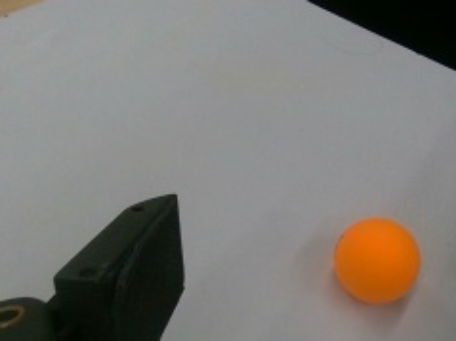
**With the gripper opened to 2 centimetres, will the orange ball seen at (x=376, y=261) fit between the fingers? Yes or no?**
no

